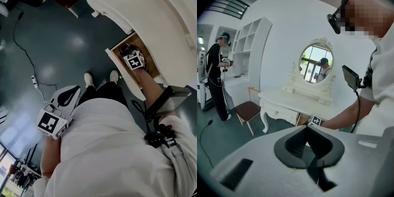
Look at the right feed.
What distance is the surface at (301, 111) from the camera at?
Estimated at 53.7cm.
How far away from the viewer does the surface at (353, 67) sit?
Looks like 52.5cm.
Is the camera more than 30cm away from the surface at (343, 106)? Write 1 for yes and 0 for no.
1
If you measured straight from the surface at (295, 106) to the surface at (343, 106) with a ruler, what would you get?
About 84.6cm apart.
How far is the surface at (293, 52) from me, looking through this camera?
Around 69.7cm.
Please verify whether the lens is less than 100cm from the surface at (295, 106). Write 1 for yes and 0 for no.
1
